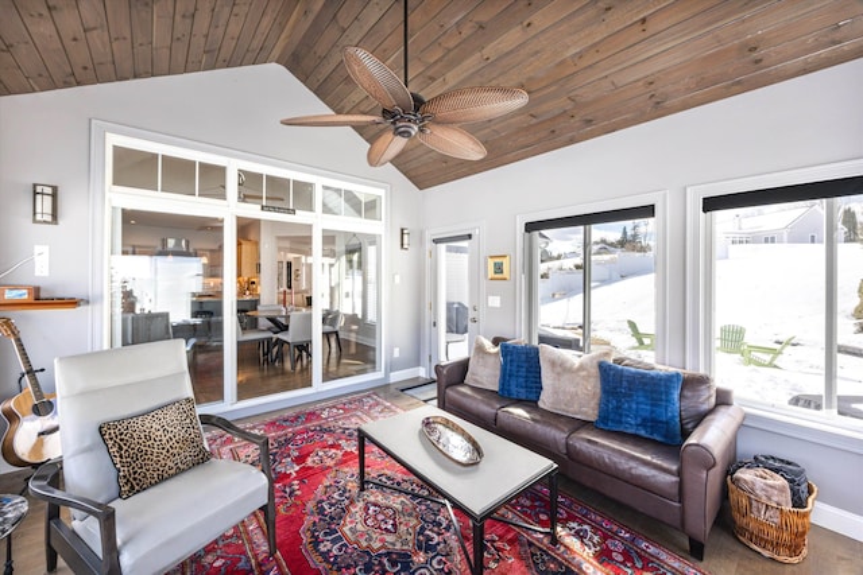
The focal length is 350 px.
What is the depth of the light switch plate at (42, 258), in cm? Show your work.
Opposite edges: (41, 245), (41, 276)
Physical span ≈ 24.7 cm
Span in the image = 276 - 245 = 31 px
Depth = focal length * physical span / span in the image = 350 * 24.7 / 31 = 278.9 cm
